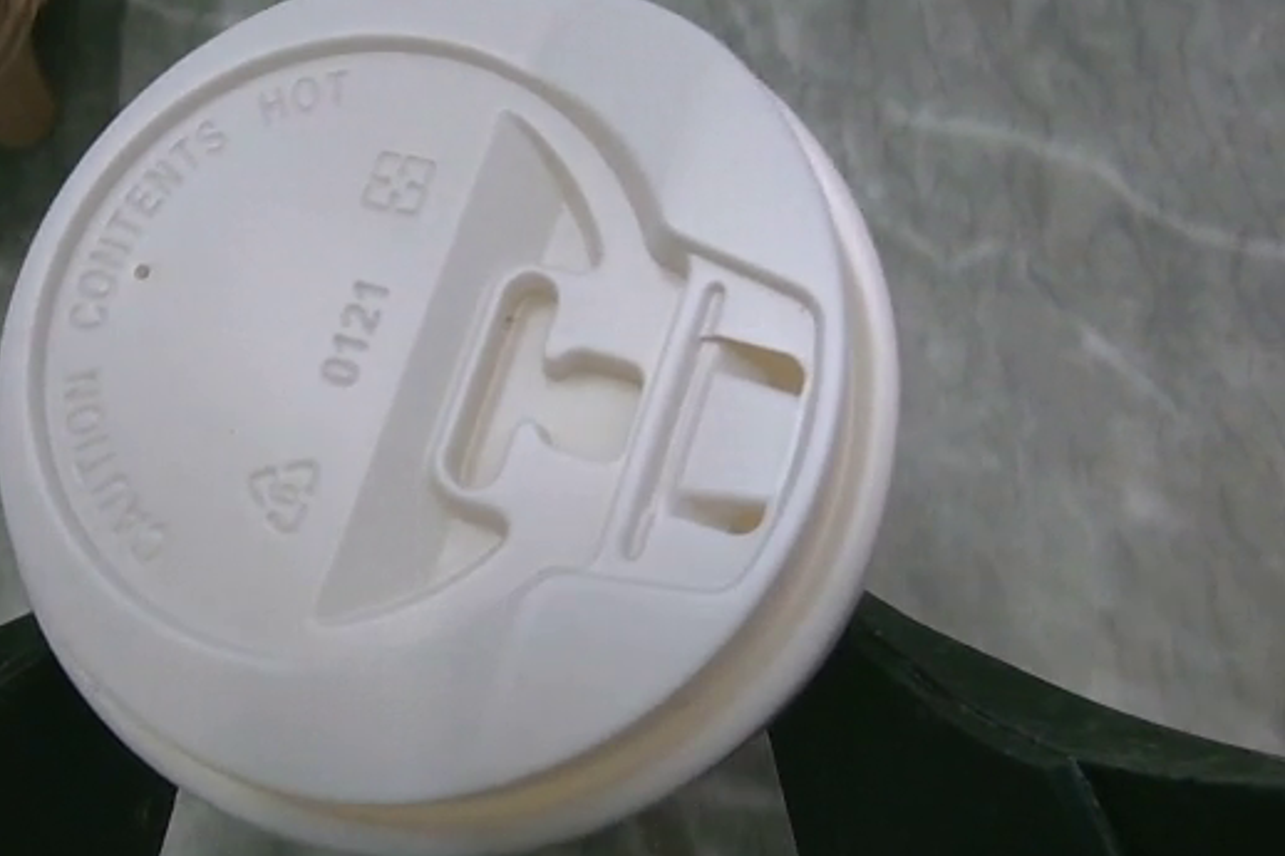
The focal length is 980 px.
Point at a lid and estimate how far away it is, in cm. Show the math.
Position in the image: (427, 358)
Edge pixels: (1, 369), (849, 408)
Size in pixels = sqrt((849 - 1)^2 + (408 - 369)^2) = 849 px
Real size ≈ 7.7 cm
Depth = focal length * real size / size in pixels = 980 * 7.7 / 849 = 8.9 cm
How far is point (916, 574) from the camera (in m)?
0.187
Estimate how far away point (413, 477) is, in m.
0.083
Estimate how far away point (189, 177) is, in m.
0.095
